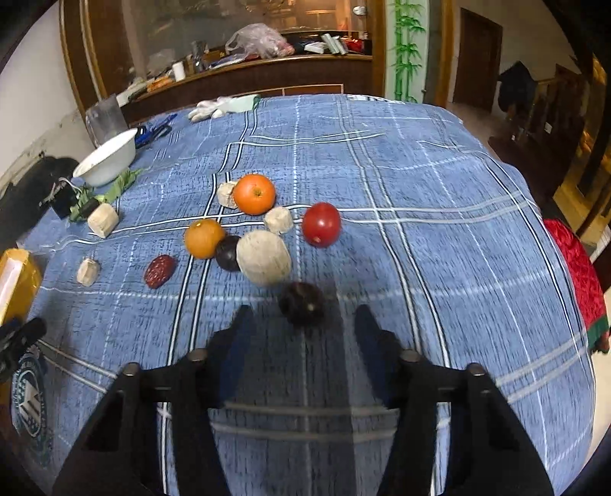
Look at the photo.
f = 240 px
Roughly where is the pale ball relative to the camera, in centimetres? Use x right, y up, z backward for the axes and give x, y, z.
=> (-2.3, -0.6, -13.8)
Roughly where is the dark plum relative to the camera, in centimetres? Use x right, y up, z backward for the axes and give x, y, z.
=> (0.0, -3.1, -12.6)
